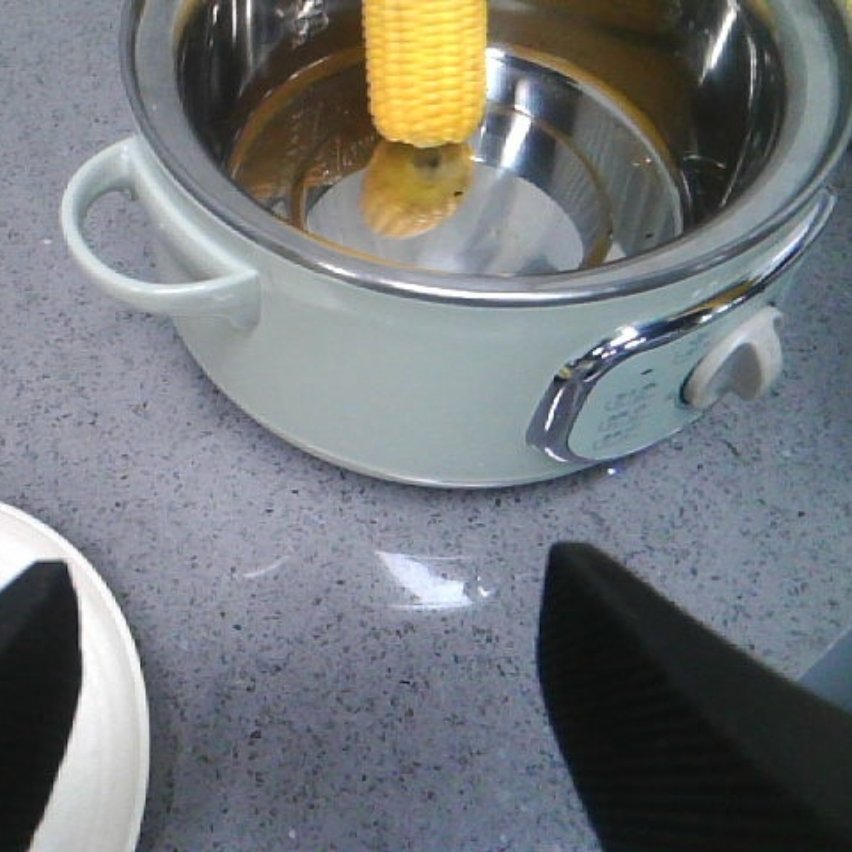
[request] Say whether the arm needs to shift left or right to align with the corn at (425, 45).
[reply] Right
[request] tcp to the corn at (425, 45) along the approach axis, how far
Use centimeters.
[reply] 20.2 centimeters
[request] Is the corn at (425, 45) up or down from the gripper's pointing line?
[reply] Up
